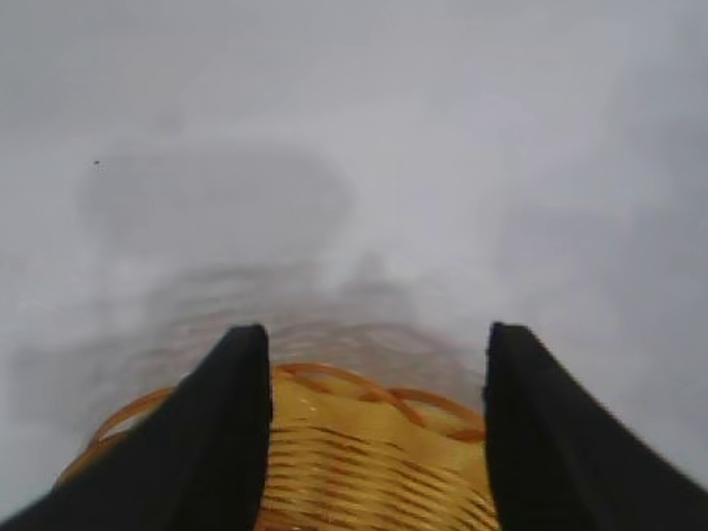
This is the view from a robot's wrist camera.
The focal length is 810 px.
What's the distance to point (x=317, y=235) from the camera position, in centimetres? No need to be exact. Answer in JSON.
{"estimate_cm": 29}
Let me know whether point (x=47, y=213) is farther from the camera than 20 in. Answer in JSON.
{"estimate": false}
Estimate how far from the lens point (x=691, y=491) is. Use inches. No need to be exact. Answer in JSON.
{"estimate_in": 3}
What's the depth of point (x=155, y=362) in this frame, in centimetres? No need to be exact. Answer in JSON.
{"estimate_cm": 29}
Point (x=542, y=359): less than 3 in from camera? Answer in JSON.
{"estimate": false}
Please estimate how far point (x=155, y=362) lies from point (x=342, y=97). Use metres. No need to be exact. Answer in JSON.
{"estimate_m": 0.12}
